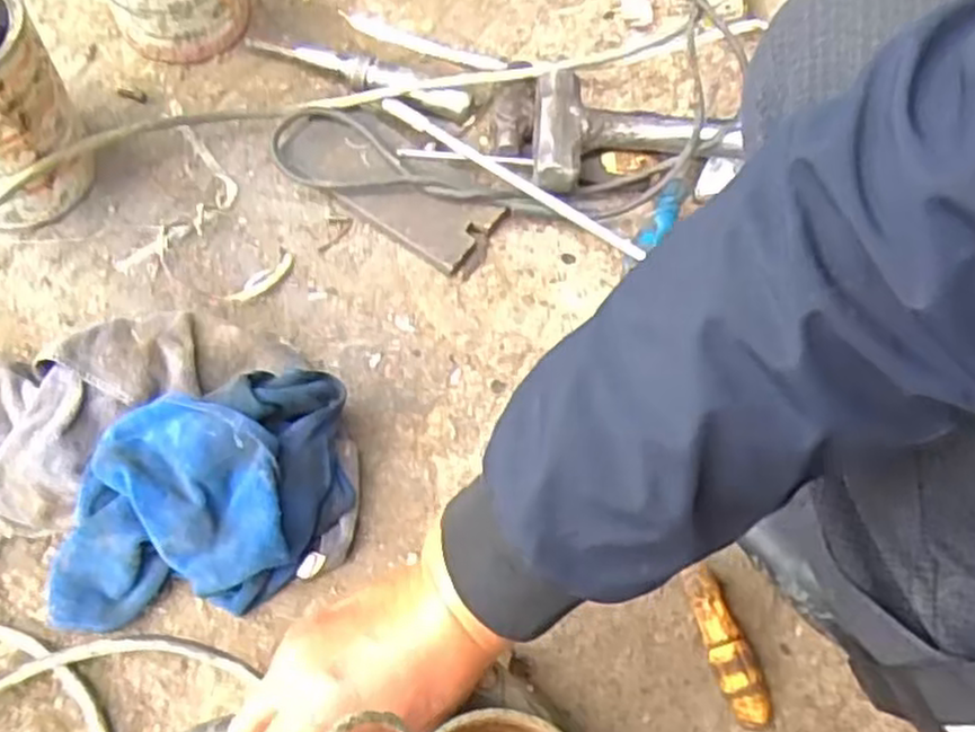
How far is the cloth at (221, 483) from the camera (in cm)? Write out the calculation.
Edge pixels: (76, 503), (359, 503)
True span ≈ 19.5 cm
Apparent span = 359 - 76 = 283 px
Focal length ≈ 840 px
Depth = focal length · true span / apparent span = 840 · 19.5 / 283 = 57.9 cm
